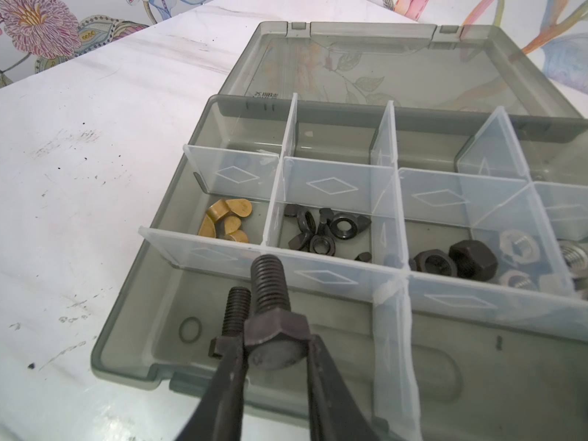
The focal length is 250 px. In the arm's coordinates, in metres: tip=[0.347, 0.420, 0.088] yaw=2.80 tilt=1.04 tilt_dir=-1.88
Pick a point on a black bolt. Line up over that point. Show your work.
Black bolt: at (268, 286)
Going straight down, the gripper lands at: (270, 349)
Error right in the picture ≈ 0.000 m
Error up in the picture ≈ 0.022 m
Picture right, in the arm's axes = (cos(yaw), sin(yaw)) = (cos(2.80), sin(2.80)) = (-0.942, 0.335)
Picture up, in the arm's axes = (-sin(yaw), cos(yaw)) = (-0.335, -0.942)
Move = error right × picture right + error up × picture up = 0.000 × (-0.942, 0.335) + 0.022 × (-0.335, -0.942) = (-0.007, -0.021) m
Target = tip + move = (0.347, 0.420) + (-0.007, -0.021) = (0.340, 0.399) m
Distance to move = √((-0.007)² + (-0.021)²) = 0.022 m
Lined up before the move (within 0.02 m)? 0.022 ≥ 0.02, so no
